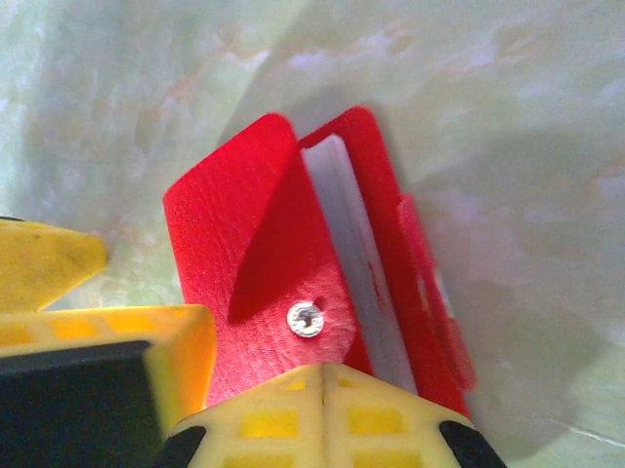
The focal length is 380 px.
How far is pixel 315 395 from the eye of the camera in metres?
0.07

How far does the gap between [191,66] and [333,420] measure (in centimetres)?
14.1

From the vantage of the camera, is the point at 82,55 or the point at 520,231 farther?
the point at 82,55

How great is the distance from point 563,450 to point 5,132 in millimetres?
315

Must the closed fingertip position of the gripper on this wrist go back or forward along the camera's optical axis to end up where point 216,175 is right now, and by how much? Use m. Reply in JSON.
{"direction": "forward", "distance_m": 0.018}

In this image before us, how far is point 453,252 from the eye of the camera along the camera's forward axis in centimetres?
10.0

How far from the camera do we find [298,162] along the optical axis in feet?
0.31

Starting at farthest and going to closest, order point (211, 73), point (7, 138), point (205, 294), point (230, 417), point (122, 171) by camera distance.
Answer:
point (7, 138), point (122, 171), point (211, 73), point (205, 294), point (230, 417)

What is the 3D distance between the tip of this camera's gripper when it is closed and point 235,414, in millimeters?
30

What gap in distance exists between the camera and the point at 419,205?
104 mm

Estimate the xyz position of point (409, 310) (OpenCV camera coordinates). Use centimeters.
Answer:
(2.4, 2.0, 9.8)

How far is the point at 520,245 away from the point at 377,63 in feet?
0.21

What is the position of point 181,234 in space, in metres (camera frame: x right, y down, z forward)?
(-0.045, 0.000, 0.128)

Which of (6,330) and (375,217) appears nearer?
(6,330)

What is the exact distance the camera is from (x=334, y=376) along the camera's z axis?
8.2 centimetres

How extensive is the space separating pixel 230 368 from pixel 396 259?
5.9cm

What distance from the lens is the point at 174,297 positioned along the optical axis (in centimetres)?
15.5

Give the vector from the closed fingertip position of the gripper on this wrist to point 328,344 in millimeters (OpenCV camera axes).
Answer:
(2, -9, 3)

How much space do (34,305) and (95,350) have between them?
124 millimetres

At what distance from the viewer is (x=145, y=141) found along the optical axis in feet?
0.54

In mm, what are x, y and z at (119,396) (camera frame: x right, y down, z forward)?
(-36, 30, 69)

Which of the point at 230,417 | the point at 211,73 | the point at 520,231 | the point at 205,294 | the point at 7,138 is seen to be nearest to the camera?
the point at 230,417

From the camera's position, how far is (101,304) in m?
0.18

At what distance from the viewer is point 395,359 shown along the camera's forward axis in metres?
0.10

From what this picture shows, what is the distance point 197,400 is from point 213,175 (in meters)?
0.06

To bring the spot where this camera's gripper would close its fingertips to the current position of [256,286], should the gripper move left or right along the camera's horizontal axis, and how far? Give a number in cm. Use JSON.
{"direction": "left", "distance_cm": 1.8}
